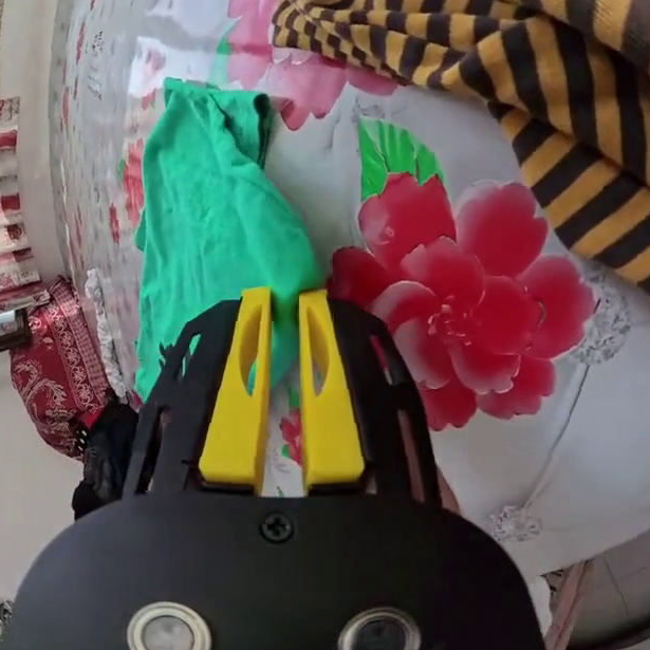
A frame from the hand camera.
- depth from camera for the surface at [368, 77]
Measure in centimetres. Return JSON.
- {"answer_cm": 11.5}
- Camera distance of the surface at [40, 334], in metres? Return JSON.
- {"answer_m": 1.303}
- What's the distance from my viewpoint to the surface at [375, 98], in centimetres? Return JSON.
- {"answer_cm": 11.8}
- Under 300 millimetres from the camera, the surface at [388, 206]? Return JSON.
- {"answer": true}
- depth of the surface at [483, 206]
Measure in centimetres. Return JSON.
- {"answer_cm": 11.0}
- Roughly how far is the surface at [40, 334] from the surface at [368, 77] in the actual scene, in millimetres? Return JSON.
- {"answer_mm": 2160}
